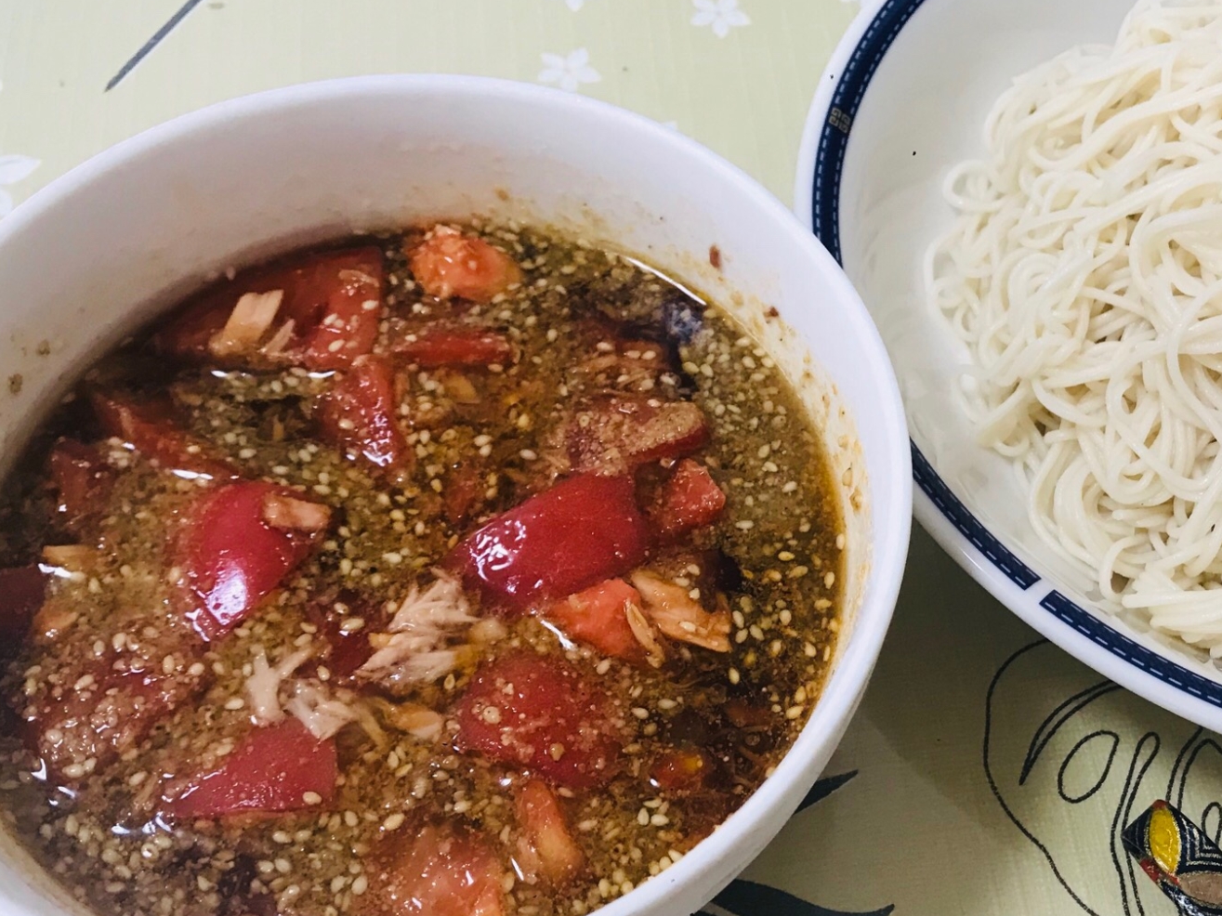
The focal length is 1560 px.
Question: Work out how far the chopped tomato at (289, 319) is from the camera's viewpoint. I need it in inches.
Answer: About 10.4 inches.

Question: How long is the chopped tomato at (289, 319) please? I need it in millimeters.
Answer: About 40 millimeters.

